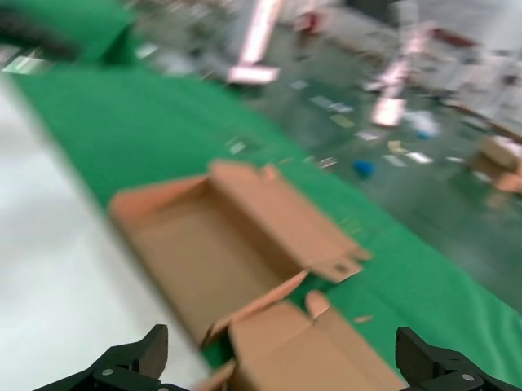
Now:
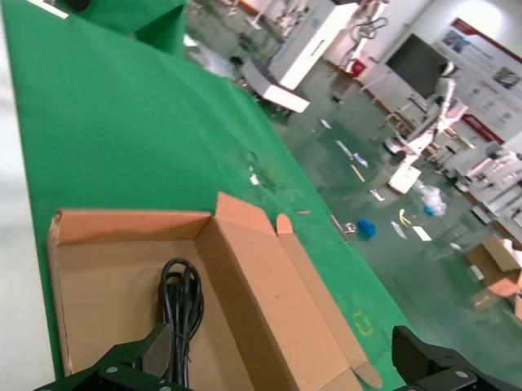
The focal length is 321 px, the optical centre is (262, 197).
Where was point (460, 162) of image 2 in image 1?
[442, 78]
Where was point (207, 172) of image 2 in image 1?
[200, 151]
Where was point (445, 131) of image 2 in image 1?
[419, 53]
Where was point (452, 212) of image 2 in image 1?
[446, 129]
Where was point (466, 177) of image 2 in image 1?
[452, 91]
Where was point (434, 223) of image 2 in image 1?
[431, 144]
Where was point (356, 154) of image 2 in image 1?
[339, 103]
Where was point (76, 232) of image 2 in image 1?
[126, 208]
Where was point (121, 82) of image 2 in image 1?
[111, 105]
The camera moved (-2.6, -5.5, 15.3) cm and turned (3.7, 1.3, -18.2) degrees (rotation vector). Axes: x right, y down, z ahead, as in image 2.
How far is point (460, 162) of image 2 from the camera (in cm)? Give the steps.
Match in image 1: (442, 78)
Lens distortion: small
Without the rotation = (442, 78) rotated by (-3.7, -1.3, 18.2) degrees = (454, 161)
Disparity in x = 454 - 460 = -6 px, too small to triangulate
Depth by eye ≈ 641.5 cm
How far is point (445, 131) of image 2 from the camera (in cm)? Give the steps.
Match in image 1: (419, 53)
Lens distortion: small
Without the rotation = (419, 53) rotated by (-3.7, -1.3, 18.2) degrees = (440, 131)
Disparity in x = 440 - 445 = -5 px, too small to triangulate
Depth by eye ≈ 607.2 cm
